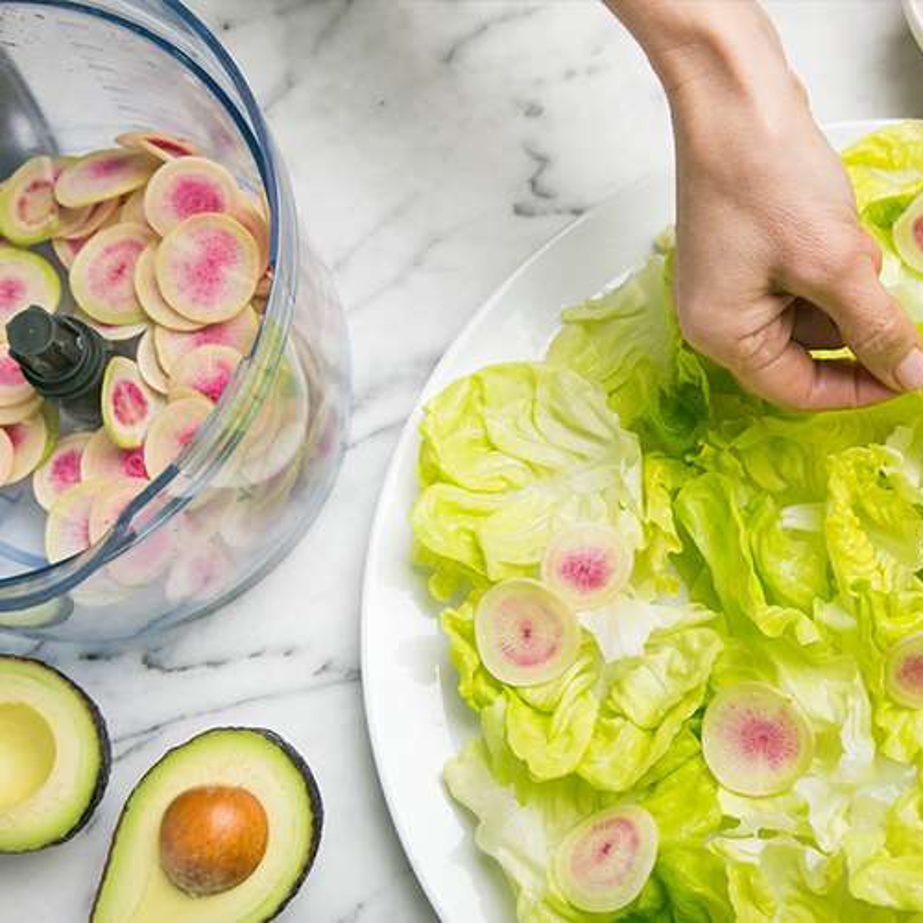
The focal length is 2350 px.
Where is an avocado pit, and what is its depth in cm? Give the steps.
Pixel: (213, 839)
Edge pixels: (174, 885), (251, 794)
Span in the image = √((251 − 174)² + (885 − 794)²) = 119 px
Real span ≈ 3.7 cm
Distance = focal length × real span / span in the image = 2350 × 3.7 / 119 = 73.1 cm
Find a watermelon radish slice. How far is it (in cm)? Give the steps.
Pixel: (755, 741)
Edge pixels: (719, 693), (791, 787)
Span in the image = √((791 − 719)² + (787 − 693)²) = 118 px
Real span ≈ 3.7 cm
Distance = focal length × real span / span in the image = 2350 × 3.7 / 118 = 73.7 cm
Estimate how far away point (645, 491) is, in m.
0.749
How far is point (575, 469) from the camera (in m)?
0.759
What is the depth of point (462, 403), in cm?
76.1
